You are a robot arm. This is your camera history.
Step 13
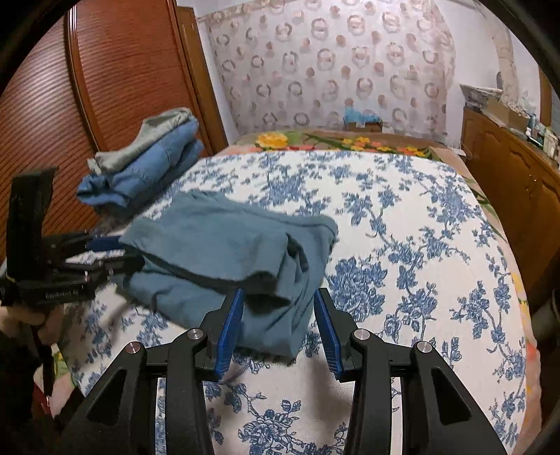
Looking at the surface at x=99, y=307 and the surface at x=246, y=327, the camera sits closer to the surface at x=246, y=327.
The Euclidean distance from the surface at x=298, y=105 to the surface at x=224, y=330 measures 82.7in.
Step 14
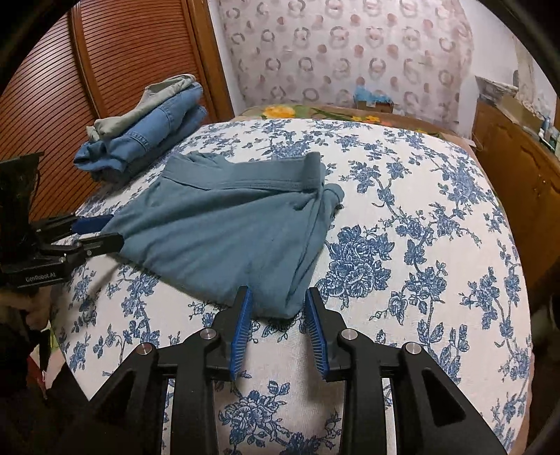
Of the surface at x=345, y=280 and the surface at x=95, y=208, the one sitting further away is the surface at x=95, y=208.
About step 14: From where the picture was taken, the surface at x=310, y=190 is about 7.3in away.
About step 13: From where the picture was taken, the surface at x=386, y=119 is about 59.7in away.
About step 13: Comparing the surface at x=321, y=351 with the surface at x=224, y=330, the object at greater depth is the surface at x=321, y=351.
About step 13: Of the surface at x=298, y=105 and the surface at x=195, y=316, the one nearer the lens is the surface at x=195, y=316.
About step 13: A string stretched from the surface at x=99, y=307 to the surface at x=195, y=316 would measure 6.3in.
